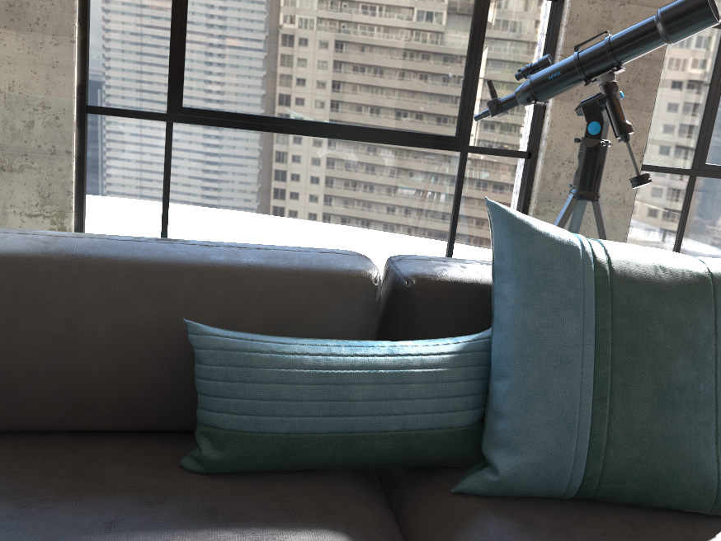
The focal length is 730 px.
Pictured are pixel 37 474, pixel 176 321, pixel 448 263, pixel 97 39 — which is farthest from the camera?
pixel 97 39

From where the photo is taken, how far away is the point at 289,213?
2880mm

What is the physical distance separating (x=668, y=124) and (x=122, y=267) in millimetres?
2633

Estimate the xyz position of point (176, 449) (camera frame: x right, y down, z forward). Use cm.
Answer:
(-31, 31, 126)

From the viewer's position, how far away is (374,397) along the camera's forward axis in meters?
1.19

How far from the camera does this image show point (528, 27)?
288cm

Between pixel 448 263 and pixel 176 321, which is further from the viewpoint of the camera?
pixel 448 263

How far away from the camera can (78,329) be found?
3.99ft

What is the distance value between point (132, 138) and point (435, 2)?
48.9 inches

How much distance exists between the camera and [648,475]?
3.78 ft

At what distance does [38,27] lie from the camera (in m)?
2.46

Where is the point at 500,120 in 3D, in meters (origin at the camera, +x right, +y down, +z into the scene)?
(0.57, -0.61, 2.96)

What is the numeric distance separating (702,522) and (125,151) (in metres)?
2.24

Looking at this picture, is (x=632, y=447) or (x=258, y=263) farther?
(x=258, y=263)

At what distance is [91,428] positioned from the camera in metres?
1.28

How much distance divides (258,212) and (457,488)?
6.05 feet

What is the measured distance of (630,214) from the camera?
3.12m

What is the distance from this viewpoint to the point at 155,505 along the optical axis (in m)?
1.07

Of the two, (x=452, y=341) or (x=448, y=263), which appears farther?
(x=448, y=263)

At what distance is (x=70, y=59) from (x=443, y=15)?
1.36m

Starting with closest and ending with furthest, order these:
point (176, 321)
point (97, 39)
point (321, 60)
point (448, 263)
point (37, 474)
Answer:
point (37, 474) < point (176, 321) < point (448, 263) < point (97, 39) < point (321, 60)

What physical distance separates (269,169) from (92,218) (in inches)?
26.5

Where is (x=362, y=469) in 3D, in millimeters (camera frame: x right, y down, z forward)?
(4, 356, 1308)
